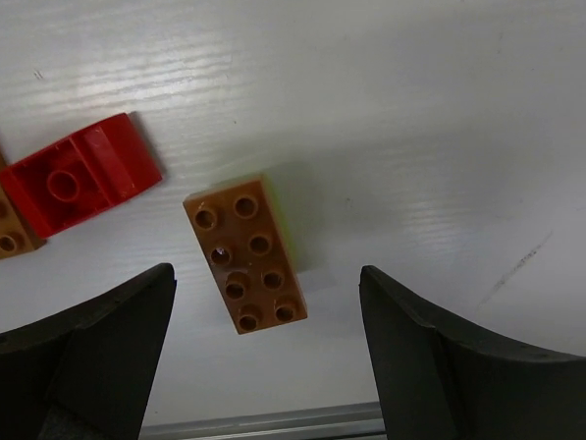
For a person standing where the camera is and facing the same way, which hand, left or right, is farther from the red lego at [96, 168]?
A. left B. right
B. right

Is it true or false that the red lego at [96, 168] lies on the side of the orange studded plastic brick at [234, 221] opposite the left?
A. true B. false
B. false

